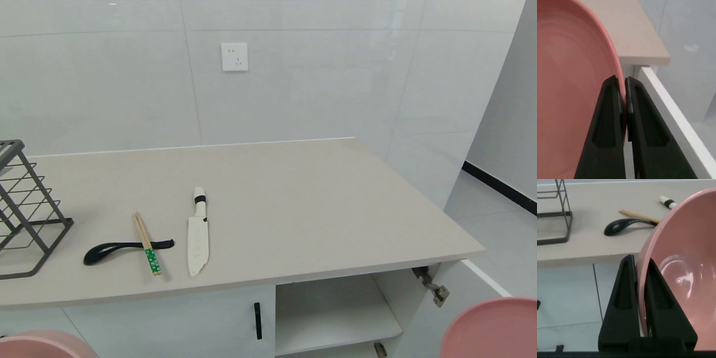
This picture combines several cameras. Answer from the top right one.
Operator: What distance separates the open cabinet door at pixel x=680, y=133 from the camera? Round it. Reply in plain English.
Robot: Close to 29 centimeters.
Operator: Tell me whether the point at x=689, y=7 is closer to the camera than the pink plate at pixel x=537, y=95. Reply YES or NO.
Robot: NO
Operator: How much distance lies between the point at x=703, y=78 and the pink plate at pixel x=537, y=95, point to point? Round it. Reply in plain English.
Robot: Somewhere around 116 centimeters.
Operator: Along the optical axis, what's the offset from the point at x=625, y=55 to the point at x=705, y=38? Round it. Reply in plain English.
Robot: by 68 centimeters
